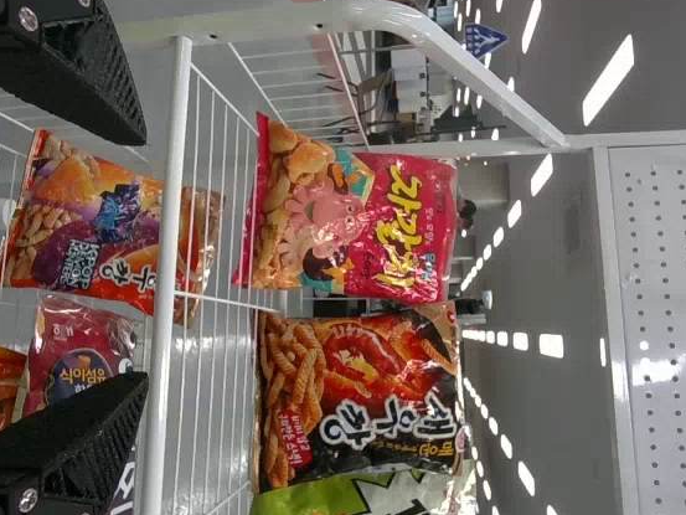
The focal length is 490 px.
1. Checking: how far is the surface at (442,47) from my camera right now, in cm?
34.7
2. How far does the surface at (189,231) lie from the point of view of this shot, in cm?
57.0
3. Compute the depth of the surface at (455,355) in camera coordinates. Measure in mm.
489
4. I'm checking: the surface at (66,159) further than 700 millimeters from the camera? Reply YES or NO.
NO.
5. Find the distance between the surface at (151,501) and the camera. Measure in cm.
28.9
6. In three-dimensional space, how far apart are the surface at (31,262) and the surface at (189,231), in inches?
6.5
